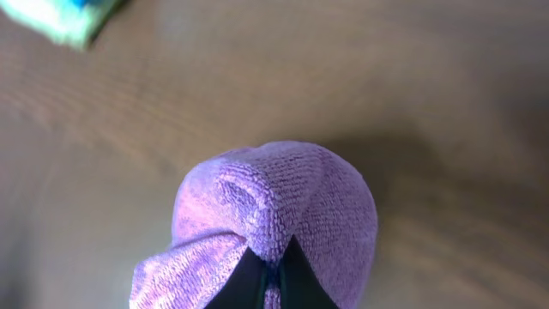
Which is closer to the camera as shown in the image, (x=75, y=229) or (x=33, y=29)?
(x=75, y=229)

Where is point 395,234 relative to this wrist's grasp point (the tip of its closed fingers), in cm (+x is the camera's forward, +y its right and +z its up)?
(10.5, 9.0, -2.4)

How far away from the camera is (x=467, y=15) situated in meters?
0.235

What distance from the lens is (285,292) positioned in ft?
0.206

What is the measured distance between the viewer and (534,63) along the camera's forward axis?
0.211m

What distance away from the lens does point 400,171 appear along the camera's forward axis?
212mm

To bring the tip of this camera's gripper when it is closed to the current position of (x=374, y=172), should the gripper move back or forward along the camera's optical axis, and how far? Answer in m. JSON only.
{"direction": "forward", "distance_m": 0.122}

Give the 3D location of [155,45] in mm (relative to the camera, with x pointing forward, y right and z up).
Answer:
(318, -134, 124)

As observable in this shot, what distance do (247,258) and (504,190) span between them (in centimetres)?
20.3

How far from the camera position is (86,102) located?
319mm

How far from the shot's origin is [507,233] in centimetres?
18.4

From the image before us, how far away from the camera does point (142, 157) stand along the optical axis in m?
0.276

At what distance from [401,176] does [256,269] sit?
0.172m

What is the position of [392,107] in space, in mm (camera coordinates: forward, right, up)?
(228, 99, 37)

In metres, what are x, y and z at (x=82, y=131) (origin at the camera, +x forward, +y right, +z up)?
(0.306, -0.210, 0.024)

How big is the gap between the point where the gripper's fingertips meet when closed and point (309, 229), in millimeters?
16

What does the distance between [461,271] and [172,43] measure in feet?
1.109

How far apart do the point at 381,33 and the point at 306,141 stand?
0.398ft

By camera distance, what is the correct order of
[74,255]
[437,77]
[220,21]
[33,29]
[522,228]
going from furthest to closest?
[33,29], [220,21], [74,255], [437,77], [522,228]

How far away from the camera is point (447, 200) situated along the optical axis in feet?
0.651

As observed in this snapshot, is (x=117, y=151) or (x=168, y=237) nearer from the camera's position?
(x=168, y=237)

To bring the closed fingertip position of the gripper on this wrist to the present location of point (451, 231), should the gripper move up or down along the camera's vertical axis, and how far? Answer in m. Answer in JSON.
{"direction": "down", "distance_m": 0.019}

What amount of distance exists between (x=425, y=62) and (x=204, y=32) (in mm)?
223

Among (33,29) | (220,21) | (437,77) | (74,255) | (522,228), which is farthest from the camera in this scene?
(33,29)

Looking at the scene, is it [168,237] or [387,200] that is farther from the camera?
[168,237]

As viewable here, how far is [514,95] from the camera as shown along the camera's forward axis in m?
0.207

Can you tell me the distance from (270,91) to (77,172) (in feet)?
0.721
